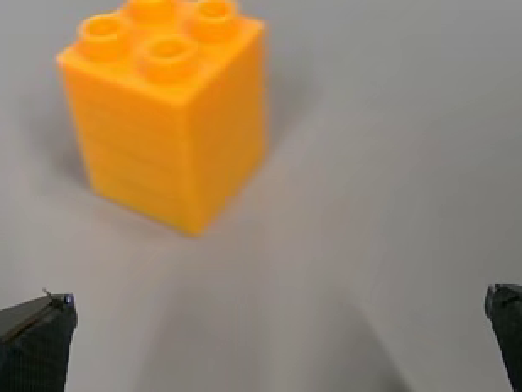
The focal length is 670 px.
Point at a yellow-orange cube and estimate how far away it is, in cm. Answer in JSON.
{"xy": [163, 73], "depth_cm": 13.1}
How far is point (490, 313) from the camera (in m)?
0.101
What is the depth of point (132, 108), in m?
0.136
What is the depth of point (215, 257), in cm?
15.3
